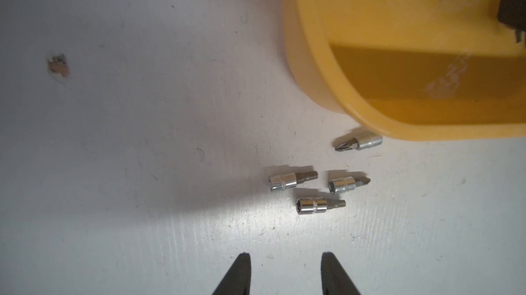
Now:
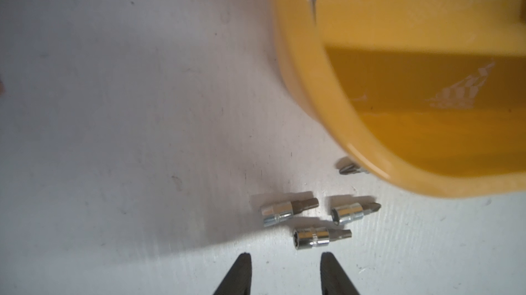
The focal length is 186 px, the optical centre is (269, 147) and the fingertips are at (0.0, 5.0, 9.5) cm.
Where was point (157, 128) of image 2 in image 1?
[186, 107]
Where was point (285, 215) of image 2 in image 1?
[290, 183]
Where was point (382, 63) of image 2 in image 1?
[369, 58]
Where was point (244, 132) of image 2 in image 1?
[257, 113]
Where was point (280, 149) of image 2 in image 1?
[286, 128]
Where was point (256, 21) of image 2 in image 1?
[268, 22]
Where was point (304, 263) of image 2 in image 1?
[305, 229]
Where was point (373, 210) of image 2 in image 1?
[363, 183]
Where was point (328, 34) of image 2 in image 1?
[325, 34]
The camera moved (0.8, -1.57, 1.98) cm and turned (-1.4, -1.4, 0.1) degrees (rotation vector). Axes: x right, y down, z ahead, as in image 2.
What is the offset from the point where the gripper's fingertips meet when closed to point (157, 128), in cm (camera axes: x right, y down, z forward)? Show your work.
Same point in image 1: (186, 107)
Lens distortion: small
Without the rotation = (186, 107) rotated by (1.4, 1.4, -0.1) degrees = (191, 103)
Shift in x = 191 - 157 = 34 px
Pixels from centre = 191 - 269 = -78 px
Depth = (focal length * move right - pixels from centre * move ahead) / shift = (186 * 0.8 - (-78) * 1.98) / 34 = (148.8 - (-154.44)) / 34 = 303.24 / 34 = 8.9 cm
Right of the camera = (x - centre x) * depth / focal length = (157 - 269) * 8.9 / 186 = -5.4 cm
Down from the camera = (y - centre y) * depth / focal length = (128 - 147) * 8.9 / 186 = -0.9 cm
Offset = (right, down, depth) - fingertips = (-5.4, -0.9, 8.9) - (0.0, 5.0, 9.5) = (-5.4, -5.9, -0.6) cm
Between the fingers? no
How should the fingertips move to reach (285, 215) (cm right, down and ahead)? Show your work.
Same point in image 1: (290, 183)
Lens distortion: small
Without the rotation = (290, 183) rotated by (1.4, 1.4, -0.1) degrees = (295, 178)
Shift in y = 178 - 215 = -37 px
Pixels from centre = 178 - 147 = 31 px
Depth = (focal length * move down - pixels from centre * move ahead) / shift = (186 * (-1.57) - 31 * 1.98) / (-37) = (-292.02 - 61.38) / (-37) = -353.4 / (-37) = 9.6 cm
Right of the camera ≈ 0.8 cm
Down from the camera ≈ 3.3 cm
Offset = (right, down, depth) - fingertips = (0.8, 3.3, 9.6) - (0.0, 5.0, 9.5) = (0.8, -1.7, 0.1) cm
Between the fingers? maybe
